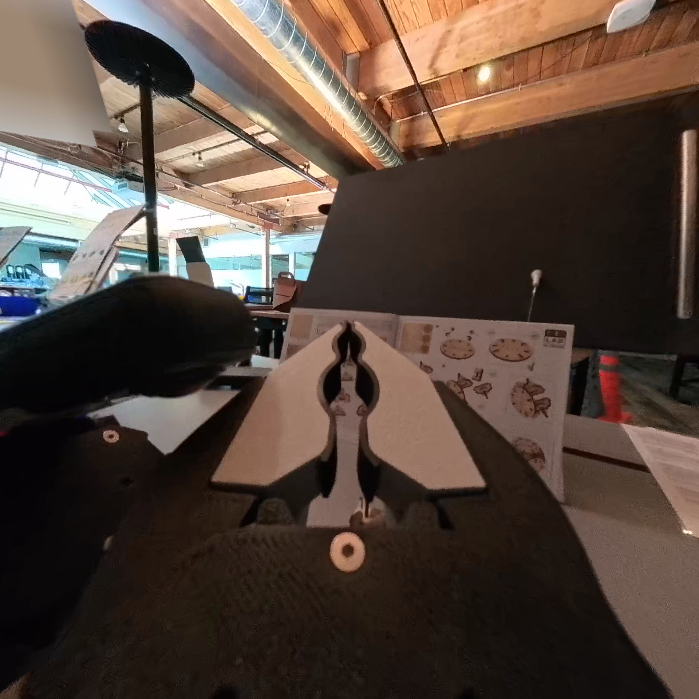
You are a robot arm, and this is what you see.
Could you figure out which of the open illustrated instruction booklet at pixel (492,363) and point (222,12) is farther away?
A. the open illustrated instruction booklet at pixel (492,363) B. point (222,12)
B. point (222,12)
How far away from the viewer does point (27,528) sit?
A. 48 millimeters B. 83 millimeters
B. 83 millimeters
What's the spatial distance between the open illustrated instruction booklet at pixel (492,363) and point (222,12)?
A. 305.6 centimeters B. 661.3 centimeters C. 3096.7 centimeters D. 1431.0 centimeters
A. 305.6 centimeters
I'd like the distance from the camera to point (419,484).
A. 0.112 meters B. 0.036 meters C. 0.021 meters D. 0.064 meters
D. 0.064 meters
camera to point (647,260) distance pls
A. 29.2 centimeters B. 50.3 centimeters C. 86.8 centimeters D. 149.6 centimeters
A. 29.2 centimeters
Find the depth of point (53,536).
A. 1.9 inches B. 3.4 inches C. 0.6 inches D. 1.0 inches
B. 3.4 inches
